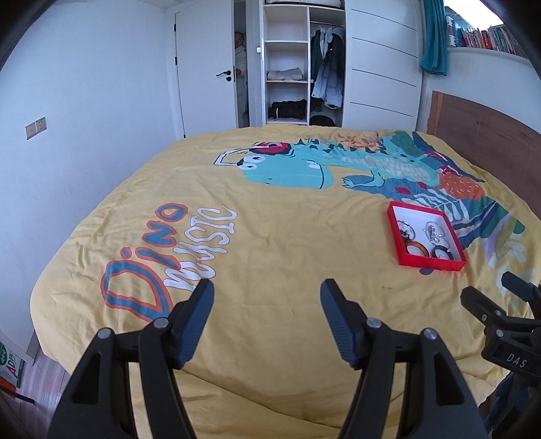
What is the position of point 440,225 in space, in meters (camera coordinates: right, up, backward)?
(0.530, 0.008, -0.476)

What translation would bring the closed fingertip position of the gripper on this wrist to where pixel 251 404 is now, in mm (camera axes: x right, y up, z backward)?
(-22, -200, -70)

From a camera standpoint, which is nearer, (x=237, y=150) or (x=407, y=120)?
(x=237, y=150)

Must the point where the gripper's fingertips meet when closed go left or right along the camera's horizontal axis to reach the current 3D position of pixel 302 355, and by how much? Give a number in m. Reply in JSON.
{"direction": "right", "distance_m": 0.050}

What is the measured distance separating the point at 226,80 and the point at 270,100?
50.7 centimetres

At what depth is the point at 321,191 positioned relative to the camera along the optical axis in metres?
0.615

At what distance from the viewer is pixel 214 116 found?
1.990 metres

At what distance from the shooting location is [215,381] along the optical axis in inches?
8.97

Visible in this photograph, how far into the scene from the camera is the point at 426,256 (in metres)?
0.358

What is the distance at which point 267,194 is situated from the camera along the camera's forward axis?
0.604 meters

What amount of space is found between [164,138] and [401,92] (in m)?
2.466

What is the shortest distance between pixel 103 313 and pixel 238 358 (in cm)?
28.4

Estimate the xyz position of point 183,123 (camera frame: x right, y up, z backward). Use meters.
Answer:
(-1.021, 1.259, -2.136)

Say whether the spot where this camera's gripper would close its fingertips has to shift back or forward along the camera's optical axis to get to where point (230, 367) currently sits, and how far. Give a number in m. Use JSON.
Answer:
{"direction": "forward", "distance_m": 0.114}

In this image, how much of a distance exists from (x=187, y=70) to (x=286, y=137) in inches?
67.67

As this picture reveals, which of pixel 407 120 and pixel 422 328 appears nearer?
pixel 422 328

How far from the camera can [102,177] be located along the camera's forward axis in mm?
1241

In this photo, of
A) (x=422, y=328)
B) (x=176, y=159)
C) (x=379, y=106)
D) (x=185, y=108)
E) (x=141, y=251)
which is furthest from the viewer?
(x=185, y=108)

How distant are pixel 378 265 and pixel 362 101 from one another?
5.117ft

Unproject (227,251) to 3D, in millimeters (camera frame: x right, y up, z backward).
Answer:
(-85, -50, -434)

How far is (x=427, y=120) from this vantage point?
120.5 centimetres

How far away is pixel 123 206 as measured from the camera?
0.594 meters

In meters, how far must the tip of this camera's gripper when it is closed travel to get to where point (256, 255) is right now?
0.298

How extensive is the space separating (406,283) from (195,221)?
1.684ft

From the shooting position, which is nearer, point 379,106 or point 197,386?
point 197,386

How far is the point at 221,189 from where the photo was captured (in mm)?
629

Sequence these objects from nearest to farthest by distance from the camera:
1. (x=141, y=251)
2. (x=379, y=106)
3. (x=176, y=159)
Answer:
(x=141, y=251) → (x=176, y=159) → (x=379, y=106)
